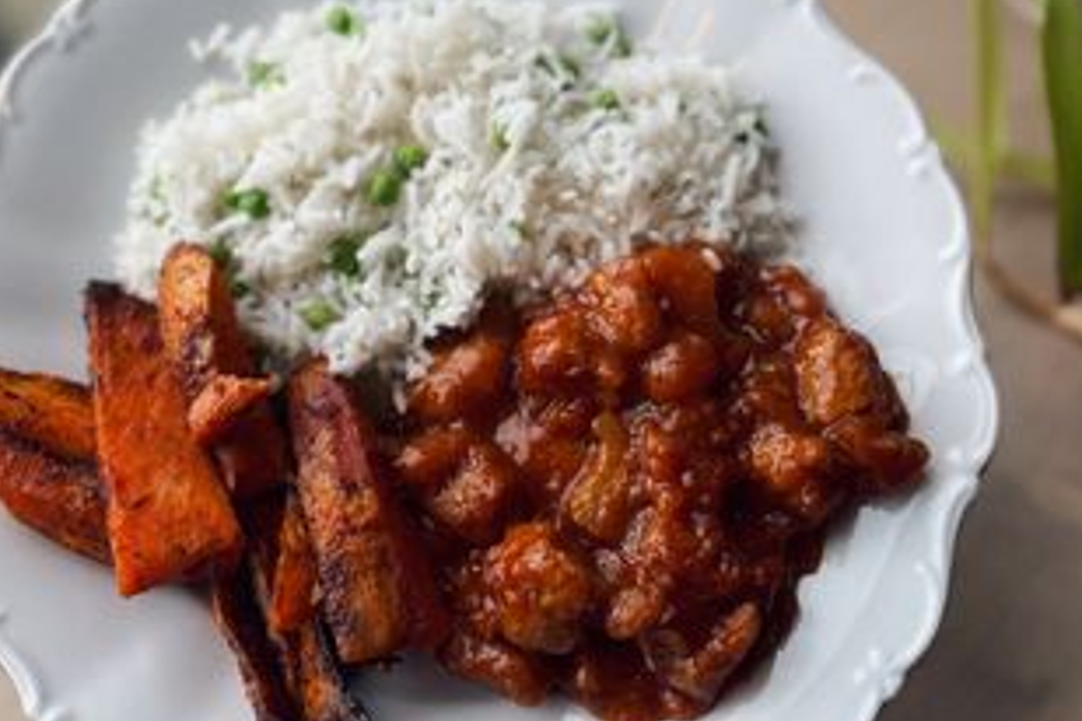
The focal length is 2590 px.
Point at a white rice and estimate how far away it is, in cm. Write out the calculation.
Pixel: (460, 180)
Endpoints: (131, 201), (761, 131)
Apparent size = √((761 - 131)² + (201 - 131)²) = 634 px
Physical size ≈ 16.9 cm
Distance from the camera = focal length · physical size / apparent size = 2590 · 16.9 / 634 = 69.0 cm
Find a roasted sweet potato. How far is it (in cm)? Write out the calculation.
Pixel: (152, 453)
Endpoints: (106, 285), (183, 579)
Apparent size = √((183 - 106)² + (579 - 285)²) = 304 px
Physical size ≈ 7.5 cm
Distance from the camera = focal length · physical size / apparent size = 2590 · 7.5 / 304 = 63.9 cm
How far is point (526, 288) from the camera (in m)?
0.685
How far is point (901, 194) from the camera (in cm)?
69.2
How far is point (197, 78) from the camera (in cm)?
72.9
